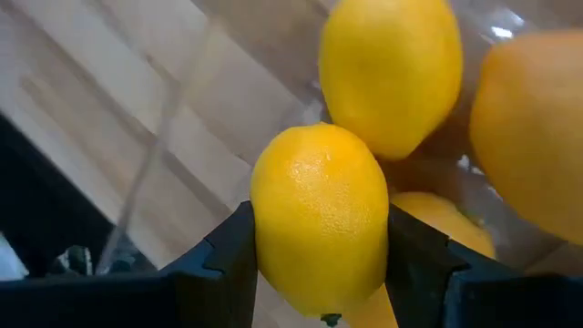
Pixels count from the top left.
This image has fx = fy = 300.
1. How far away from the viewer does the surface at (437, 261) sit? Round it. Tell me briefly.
Approximately 0.07 meters.
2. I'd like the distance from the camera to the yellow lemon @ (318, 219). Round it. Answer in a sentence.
That's 0.08 meters.
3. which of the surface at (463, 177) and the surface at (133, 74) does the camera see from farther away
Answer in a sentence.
The surface at (133, 74) is further.
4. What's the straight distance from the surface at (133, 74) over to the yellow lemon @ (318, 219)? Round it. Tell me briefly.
Straight line: 0.18 meters.
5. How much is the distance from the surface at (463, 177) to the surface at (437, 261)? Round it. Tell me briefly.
0.10 meters
